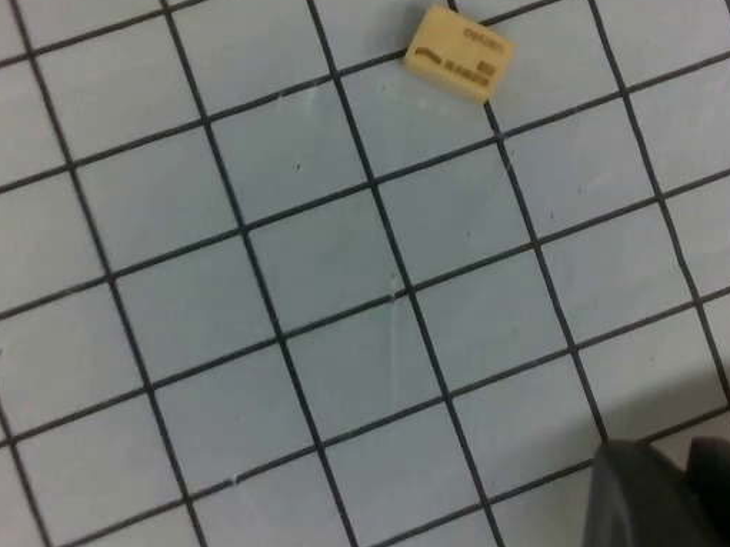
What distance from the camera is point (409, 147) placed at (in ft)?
1.067

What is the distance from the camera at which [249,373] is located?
12.37 inches

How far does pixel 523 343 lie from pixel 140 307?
142mm

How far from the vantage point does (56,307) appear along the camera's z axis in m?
0.309

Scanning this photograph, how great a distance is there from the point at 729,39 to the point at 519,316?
5.28 inches

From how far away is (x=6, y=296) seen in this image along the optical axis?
0.307 m

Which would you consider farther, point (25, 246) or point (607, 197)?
point (607, 197)

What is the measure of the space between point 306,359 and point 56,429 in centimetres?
9.3

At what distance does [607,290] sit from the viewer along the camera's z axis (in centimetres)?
33.0

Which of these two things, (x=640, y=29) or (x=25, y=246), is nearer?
(x=25, y=246)

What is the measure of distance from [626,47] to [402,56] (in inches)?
3.38

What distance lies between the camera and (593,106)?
0.333 meters

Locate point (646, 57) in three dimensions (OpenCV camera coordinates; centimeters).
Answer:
(10.7, -8.2, 33.6)

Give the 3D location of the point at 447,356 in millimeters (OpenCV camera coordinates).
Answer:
(31, 31, 322)

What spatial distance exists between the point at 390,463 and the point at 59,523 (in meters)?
0.121

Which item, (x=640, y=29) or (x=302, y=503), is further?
(x=640, y=29)

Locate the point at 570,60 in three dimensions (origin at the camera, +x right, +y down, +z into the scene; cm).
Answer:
(7.8, -8.1, 33.3)

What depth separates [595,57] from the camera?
334 mm

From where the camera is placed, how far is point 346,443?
0.316 meters

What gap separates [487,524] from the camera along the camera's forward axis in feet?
1.056

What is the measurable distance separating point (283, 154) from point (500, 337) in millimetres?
106
